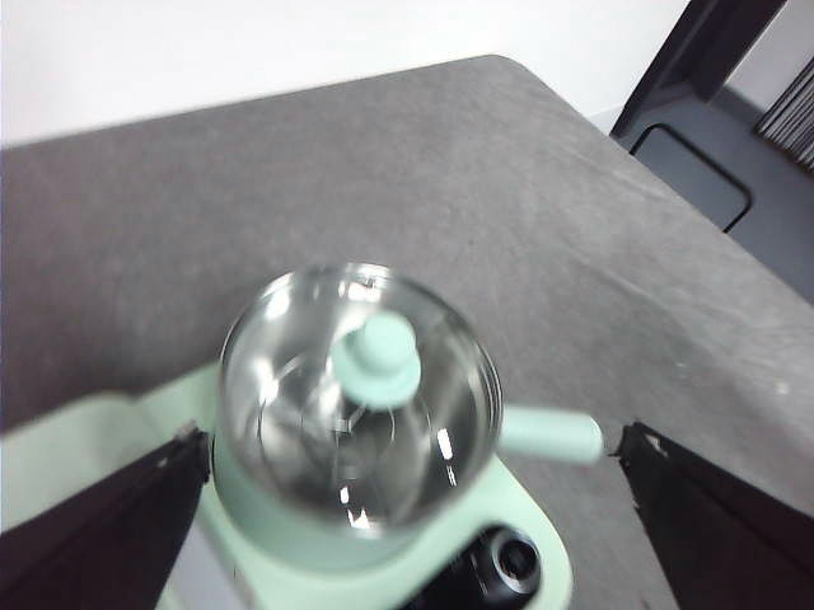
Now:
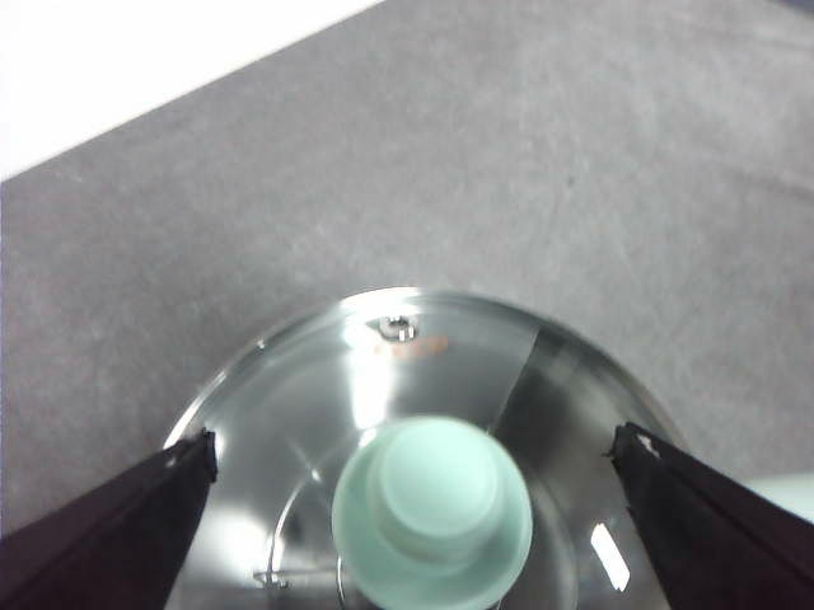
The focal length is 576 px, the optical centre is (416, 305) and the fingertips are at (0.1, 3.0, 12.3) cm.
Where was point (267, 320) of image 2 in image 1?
[246, 288]
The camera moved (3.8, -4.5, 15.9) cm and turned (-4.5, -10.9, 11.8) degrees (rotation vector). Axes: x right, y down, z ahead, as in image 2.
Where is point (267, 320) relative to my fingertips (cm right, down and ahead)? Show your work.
In image 1: (246, 288)
Lens distortion: small
With the camera's turn undone = (246, 288) rotated by (4.5, 10.9, -11.8) degrees = (355, 267)
Disparity in x = 355 - 267 = 88 px
Pixels from centre = 355 - 416 = -61 px
Depth = (focal length × move right - pixels from centre × move ahead) / disparity = (576 × 3.8 - (-61) × 15.9) / 88 = (2188.8 - (-969.9)) / 88 = 3158.7 / 88 = 35.9 cm
Right of the camera = (x - centre x) × depth / focal length = (267 - 416) × 35.9 / 576 = -9.3 cm
Down from the camera = (y - centre y) × depth / focal length = (320 - 305) × 35.9 / 576 = 0.9 cm
Offset = (right, down, depth) - fingertips = (-9.3, 0.9, 35.9) - (0.1, 3.0, 12.3) = (-9.4, -2.1, 23.6) cm
Between the fingers? no
